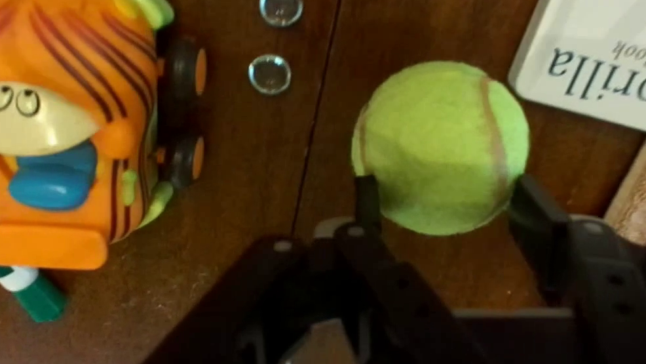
Tell me if the green ball would slide into a 0.04m opening without touching the sides. Reply YES or NO. NO.
What's the camera depth reading for the orange toy car in m? About 0.164m.
